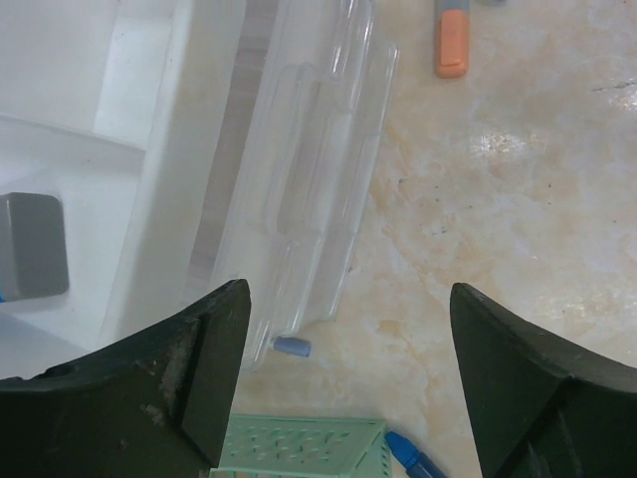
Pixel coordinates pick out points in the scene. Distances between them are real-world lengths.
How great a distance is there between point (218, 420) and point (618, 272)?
0.28m

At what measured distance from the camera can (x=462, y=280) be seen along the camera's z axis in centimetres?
32.0

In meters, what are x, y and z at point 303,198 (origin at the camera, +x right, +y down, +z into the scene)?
(-0.011, -0.029, 0.311)

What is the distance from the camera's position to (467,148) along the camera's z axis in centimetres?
31.9

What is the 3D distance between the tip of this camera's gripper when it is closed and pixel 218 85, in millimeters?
89

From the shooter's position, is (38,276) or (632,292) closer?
(38,276)

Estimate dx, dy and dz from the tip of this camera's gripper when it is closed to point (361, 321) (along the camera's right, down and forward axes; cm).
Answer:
(2.6, 4.8, 20.3)

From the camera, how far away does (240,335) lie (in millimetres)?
140

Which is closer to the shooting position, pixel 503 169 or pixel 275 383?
pixel 503 169

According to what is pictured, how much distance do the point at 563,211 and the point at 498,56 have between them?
125 mm

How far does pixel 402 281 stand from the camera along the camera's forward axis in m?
0.34

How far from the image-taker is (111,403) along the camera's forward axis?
0.07m

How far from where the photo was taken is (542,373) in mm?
76

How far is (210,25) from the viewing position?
0.15 metres

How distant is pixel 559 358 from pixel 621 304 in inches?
9.99

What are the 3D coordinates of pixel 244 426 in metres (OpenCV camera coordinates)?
(-0.063, 0.161, 0.372)

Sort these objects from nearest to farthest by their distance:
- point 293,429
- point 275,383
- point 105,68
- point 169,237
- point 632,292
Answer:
point 169,237 → point 105,68 → point 632,292 → point 293,429 → point 275,383

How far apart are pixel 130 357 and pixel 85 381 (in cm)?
1.8

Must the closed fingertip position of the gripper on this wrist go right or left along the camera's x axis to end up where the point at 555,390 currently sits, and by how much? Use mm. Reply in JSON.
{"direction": "right", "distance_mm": 31}

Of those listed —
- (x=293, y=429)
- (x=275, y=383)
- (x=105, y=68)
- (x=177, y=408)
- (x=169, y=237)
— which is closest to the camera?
(x=177, y=408)

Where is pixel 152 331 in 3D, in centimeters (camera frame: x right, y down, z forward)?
(-3.8, 2.1, 10.1)

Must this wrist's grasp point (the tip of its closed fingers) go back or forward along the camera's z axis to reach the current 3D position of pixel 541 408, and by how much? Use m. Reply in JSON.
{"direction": "back", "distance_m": 0.073}

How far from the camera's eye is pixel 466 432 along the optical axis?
0.32 m

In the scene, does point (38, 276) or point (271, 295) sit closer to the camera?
point (38, 276)

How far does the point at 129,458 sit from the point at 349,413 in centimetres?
30.8

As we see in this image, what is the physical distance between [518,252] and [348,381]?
17.0 cm

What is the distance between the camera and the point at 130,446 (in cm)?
7.3
